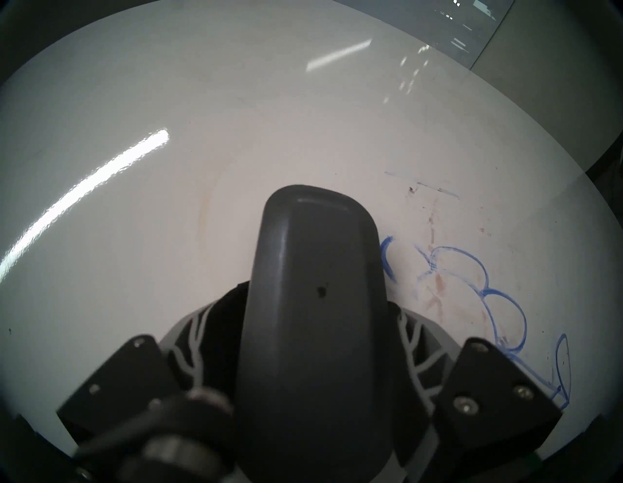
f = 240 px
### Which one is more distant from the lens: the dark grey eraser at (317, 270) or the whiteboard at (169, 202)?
The whiteboard.

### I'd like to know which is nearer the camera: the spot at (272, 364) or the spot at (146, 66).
The spot at (272, 364).

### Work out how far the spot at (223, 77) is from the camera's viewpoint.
19.2cm.

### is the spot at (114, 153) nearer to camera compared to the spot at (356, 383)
No.

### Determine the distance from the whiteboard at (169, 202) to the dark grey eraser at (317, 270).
9.0cm.

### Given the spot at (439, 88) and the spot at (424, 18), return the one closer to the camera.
The spot at (439, 88).

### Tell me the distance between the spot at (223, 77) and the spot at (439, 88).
31.7cm.

